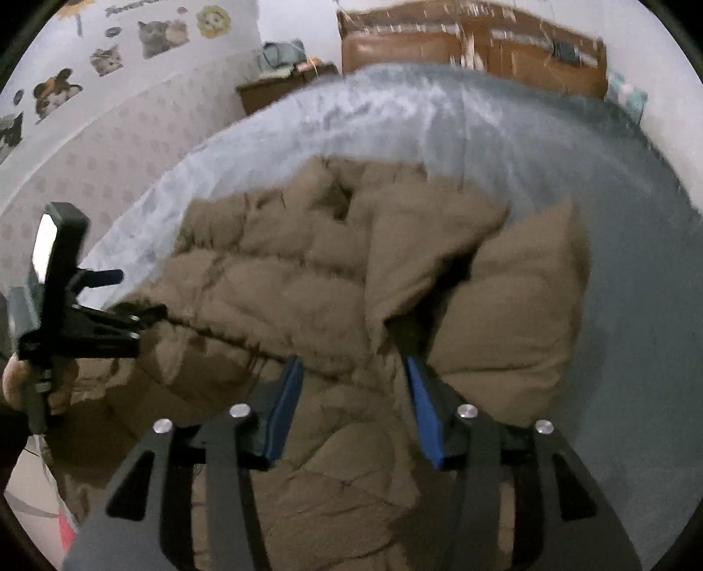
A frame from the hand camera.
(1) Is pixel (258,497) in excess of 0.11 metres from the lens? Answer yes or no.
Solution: Yes.
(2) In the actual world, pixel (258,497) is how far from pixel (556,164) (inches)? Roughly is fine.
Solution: 29 inches.
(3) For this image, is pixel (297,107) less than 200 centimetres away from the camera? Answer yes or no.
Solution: Yes.
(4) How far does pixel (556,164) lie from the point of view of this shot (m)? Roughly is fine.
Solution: 0.43 metres.
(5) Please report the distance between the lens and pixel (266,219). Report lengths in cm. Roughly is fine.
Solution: 29 centimetres.
